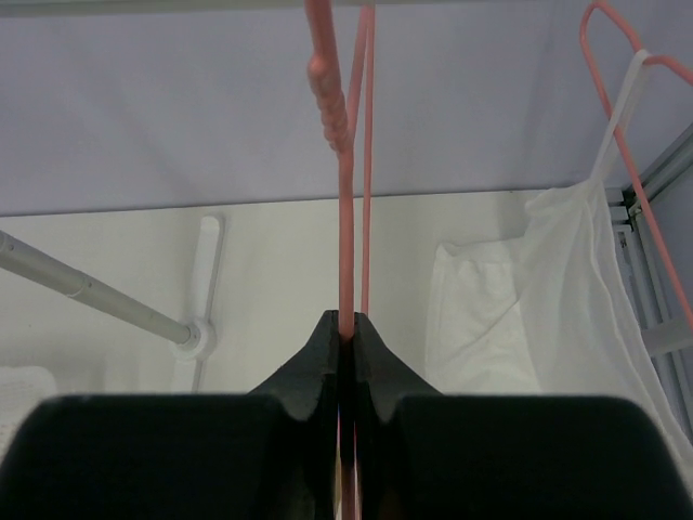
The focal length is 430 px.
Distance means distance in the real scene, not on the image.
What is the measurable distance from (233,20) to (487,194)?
0.42 metres

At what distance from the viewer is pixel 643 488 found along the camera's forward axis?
2.9 cm

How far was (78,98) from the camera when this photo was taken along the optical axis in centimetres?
44.3

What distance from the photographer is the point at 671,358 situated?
53.4 cm

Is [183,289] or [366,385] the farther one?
[183,289]

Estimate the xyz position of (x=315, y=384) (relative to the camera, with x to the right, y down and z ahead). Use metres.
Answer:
(-0.007, 0.023, 0.083)

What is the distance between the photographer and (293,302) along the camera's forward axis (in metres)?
0.59

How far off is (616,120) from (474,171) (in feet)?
0.97

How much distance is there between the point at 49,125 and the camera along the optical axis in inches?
19.07

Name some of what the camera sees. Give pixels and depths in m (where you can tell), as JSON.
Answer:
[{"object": "bare pink hanger", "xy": [344, 163]}, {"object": "white sheer garment", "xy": [563, 294], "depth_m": 0.407}]

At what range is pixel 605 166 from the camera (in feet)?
1.07

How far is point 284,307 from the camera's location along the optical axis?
0.59m

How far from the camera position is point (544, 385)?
0.51 meters

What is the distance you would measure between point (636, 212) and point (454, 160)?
0.975 ft

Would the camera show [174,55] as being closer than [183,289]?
Yes

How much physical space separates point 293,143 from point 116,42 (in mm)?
208

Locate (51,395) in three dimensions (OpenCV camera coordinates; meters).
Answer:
(-0.342, 0.150, 0.479)

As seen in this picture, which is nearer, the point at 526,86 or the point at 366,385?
the point at 366,385
